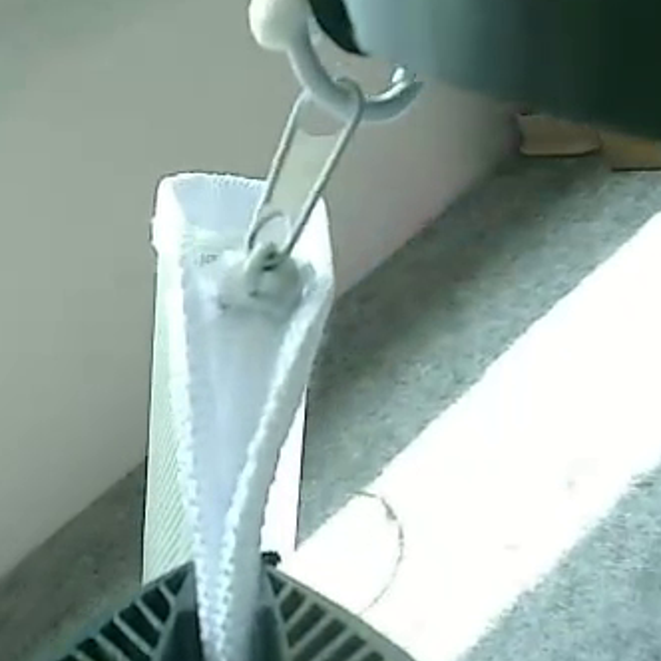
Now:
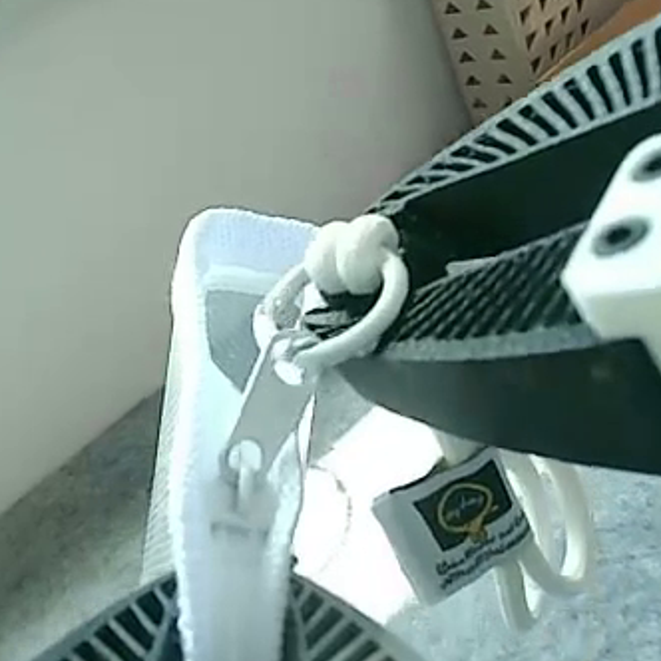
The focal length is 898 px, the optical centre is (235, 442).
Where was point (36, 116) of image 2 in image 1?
[64, 135]
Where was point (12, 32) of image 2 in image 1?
[37, 50]
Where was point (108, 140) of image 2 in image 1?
[139, 158]
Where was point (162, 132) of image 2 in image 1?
[195, 148]
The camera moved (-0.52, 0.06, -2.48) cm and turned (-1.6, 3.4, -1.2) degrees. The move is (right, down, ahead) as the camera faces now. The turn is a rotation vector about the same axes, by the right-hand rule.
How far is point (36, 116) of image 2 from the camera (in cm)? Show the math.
Match in image 1: (64, 135)
Lens distortion: small
Corrected for the turn = (64, 135) rotated by (1.6, -3.4, 1.2) degrees = (13, 98)
Parallax in x = 13 - 36 = -23 px
Pixels from centre = 13 - 235 = -222 px
Depth = (focal length * move right - pixels from centre * move ahead) / parallax = (898 * (-0.52) - (-222) * (-2.48)) / (-23) = (-466.96 - 550.56) / (-23) = -1017.52 / (-23) = 44.2 cm
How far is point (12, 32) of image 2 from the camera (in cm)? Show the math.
Match in image 1: (37, 50)
Lens distortion: small
Corrected for the turn = (37, 50) rotated by (1.6, -3.4, 1.2) degrees = (-14, 9)
Parallax in x = -14 - 12 = -26 px
Pixels from centre = -14 - 235 = -249 px
Depth = (focal length * move right - pixels from centre * move ahead) / parallax = (898 * (-0.52) - (-249) * (-2.48)) / (-26) = (-466.96 - 617.52) / (-26) = -1084.48 / (-26) = 41.7 cm
